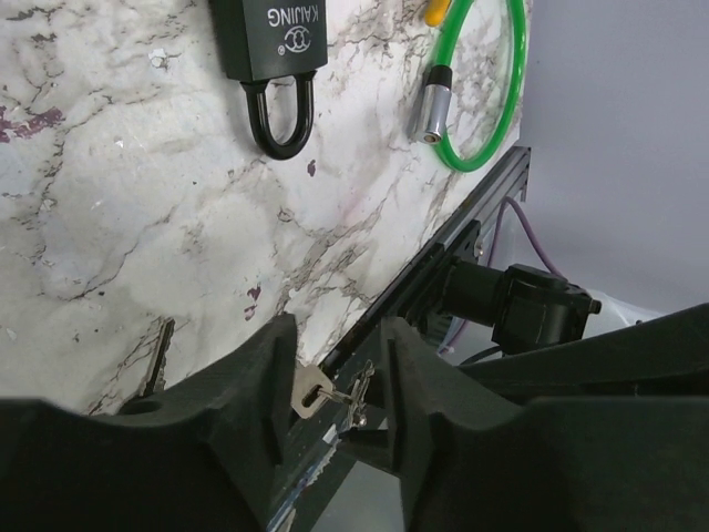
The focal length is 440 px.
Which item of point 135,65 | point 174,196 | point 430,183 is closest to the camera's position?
point 135,65

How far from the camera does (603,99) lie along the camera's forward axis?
56.7 centimetres

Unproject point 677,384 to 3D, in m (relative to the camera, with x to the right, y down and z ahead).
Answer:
(0.091, 0.032, 0.122)

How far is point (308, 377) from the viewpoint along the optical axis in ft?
0.543

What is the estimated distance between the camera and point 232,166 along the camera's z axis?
0.205m

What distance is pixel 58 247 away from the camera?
15.0 cm

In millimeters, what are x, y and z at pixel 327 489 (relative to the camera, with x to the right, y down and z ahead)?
(-27, 189, 375)

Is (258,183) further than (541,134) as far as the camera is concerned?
No

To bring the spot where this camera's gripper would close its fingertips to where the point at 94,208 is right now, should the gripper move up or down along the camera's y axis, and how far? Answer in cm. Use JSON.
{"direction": "up", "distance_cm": 4.2}

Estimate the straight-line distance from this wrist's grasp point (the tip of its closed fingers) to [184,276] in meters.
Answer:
0.089

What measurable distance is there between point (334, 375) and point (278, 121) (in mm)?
196

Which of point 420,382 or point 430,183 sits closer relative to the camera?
point 420,382

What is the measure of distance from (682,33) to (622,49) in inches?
2.32

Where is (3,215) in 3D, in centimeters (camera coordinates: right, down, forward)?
(-11.1, -1.7, 13.4)

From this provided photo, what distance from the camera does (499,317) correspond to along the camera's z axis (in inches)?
17.06

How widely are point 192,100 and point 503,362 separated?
6.30 inches

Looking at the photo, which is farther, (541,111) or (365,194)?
(541,111)

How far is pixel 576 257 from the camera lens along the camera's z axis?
72.0 cm

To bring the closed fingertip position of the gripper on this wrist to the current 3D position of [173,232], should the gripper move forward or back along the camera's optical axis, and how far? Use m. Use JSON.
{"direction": "forward", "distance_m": 0.038}

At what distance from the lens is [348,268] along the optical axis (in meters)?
0.319

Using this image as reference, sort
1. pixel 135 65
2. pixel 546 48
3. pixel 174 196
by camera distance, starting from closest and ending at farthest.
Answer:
pixel 135 65 < pixel 174 196 < pixel 546 48

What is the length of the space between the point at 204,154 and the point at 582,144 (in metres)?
0.589

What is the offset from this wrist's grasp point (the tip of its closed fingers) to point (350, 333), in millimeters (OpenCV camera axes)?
(1, 30, 200)

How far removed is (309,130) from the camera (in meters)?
0.224

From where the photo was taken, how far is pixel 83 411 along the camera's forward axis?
17.4cm

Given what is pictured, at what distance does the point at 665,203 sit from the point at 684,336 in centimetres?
58.9
